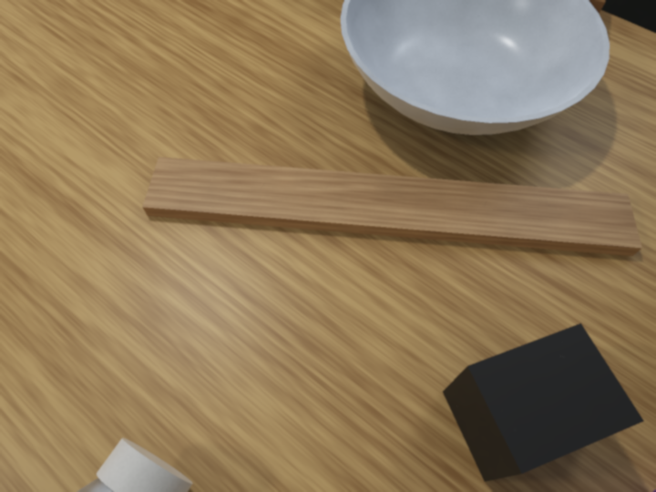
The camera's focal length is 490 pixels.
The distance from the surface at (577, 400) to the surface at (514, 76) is 208 millimeters.
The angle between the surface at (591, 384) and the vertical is 90°.
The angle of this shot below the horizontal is 61°.
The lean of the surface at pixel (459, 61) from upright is 90°.
